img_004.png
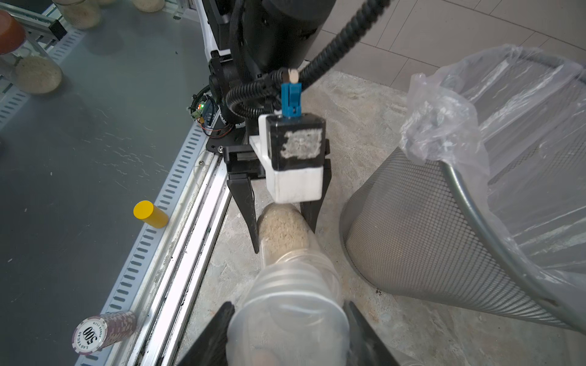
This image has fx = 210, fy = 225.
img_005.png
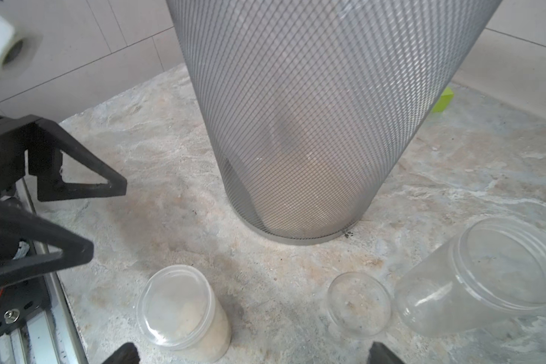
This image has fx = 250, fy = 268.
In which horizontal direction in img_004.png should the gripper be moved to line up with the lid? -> left
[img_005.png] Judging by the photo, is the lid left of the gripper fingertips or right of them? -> left
